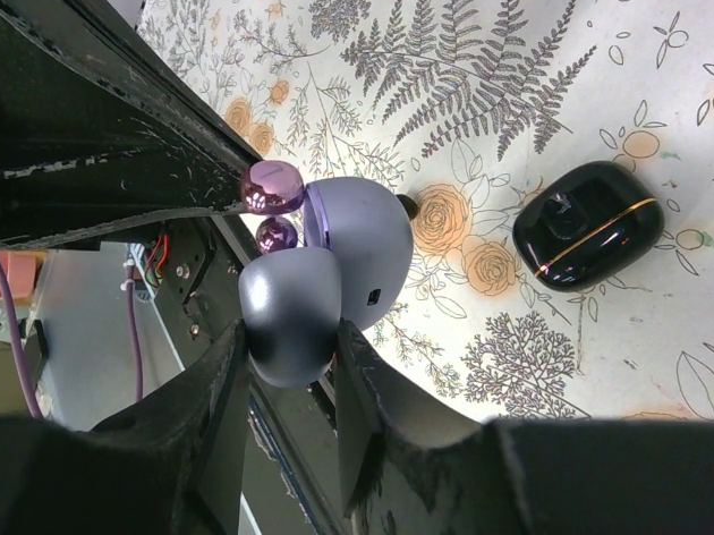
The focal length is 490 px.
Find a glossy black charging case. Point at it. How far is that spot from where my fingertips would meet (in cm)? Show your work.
Where the fingertips would meet: pixel (292, 329), depth: about 14.9 cm
Glossy black charging case: pixel (588, 226), depth: about 19.3 cm
Ahead = object depth - fingertip depth = 19.3 - 14.9 = 4.4 cm
Right of the fingertips: about 11.8 cm
Down from the fingertips: about -3.5 cm
Total distance = sqrt(ahead^2 + right^2 + down^2) = sqrt(4.4^2 + 11.8^2 + (-3.5)^2) = 13.1 cm
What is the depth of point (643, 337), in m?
0.198
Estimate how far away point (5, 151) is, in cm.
11.8
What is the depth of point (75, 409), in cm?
69.2
